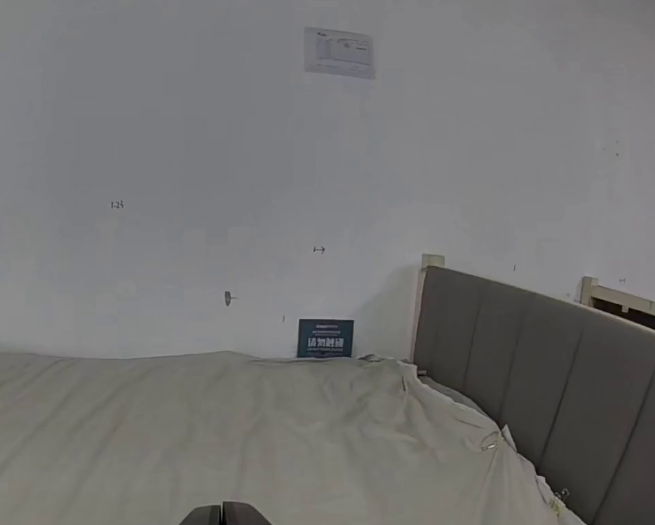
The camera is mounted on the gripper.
In camera coordinates, pixel 150,495 has a depth of 44 cm.
Pixel 75,290 appears at a camera distance of 102 cm.
Between pixel 183,499 and pixel 434,448, the one closer to the camera is pixel 183,499.
The distance from the camera to pixel 117,422 is 63 cm.
Pixel 100,16 appears at a camera distance of 97 cm.
Pixel 183,499 lies at a distance from pixel 75,290 of about 85 cm.
